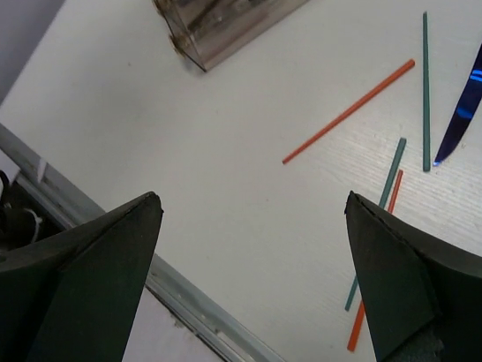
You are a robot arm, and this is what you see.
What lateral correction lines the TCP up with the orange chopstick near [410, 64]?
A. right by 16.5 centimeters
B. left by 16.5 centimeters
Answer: A
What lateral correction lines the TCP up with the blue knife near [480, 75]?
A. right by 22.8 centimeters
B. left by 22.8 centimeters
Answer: A
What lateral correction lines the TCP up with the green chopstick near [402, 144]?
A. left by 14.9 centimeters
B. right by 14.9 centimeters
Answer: B
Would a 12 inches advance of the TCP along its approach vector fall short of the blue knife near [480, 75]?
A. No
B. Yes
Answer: A
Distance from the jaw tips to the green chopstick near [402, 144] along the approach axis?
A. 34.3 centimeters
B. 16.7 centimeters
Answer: B
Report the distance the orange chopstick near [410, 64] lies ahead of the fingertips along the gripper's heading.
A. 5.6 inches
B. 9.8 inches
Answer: B
